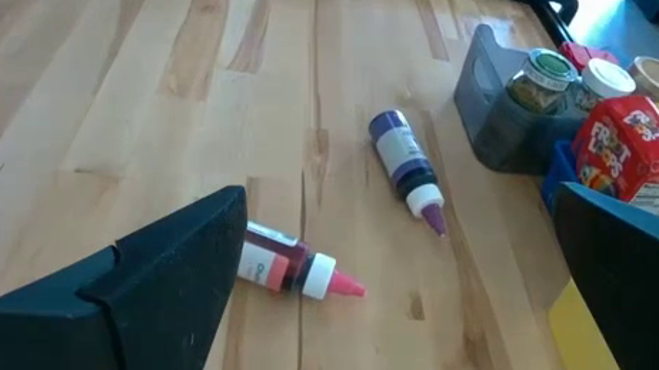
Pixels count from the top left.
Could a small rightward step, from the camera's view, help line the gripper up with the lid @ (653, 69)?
yes
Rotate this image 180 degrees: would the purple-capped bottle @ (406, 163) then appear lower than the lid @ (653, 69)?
no
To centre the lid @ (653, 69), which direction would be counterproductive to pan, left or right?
left
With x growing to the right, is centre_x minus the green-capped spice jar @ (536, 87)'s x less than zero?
yes
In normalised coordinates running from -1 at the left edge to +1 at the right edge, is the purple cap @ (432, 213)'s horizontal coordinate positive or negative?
positive
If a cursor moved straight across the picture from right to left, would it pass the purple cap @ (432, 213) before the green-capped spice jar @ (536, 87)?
no
